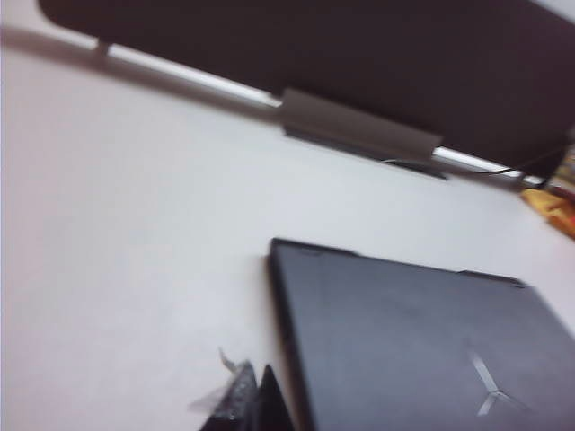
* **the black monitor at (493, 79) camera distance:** 0.846 m
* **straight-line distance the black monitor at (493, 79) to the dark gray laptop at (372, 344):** 0.719 m
